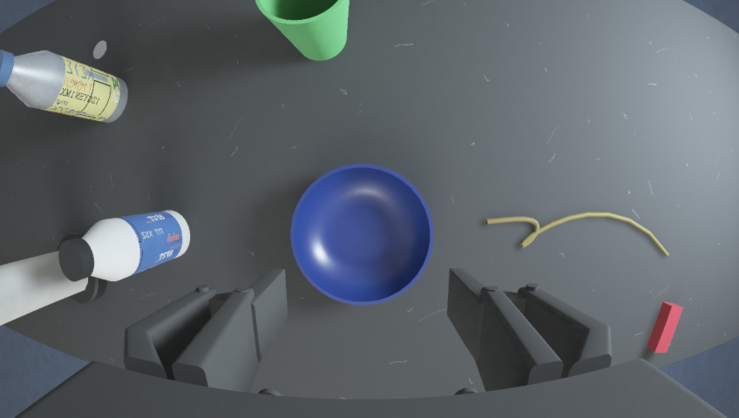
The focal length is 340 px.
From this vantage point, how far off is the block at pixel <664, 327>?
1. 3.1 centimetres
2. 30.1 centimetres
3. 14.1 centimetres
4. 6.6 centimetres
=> 2.
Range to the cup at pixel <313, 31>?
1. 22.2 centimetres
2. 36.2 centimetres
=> 1.
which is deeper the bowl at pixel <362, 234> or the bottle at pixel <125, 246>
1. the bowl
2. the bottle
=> 1.
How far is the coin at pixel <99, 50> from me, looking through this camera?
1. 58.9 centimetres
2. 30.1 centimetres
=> 2.
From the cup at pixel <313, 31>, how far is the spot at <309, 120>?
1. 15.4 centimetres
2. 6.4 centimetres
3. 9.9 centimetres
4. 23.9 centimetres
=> 3.
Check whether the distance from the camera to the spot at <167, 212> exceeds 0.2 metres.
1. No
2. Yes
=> 2.
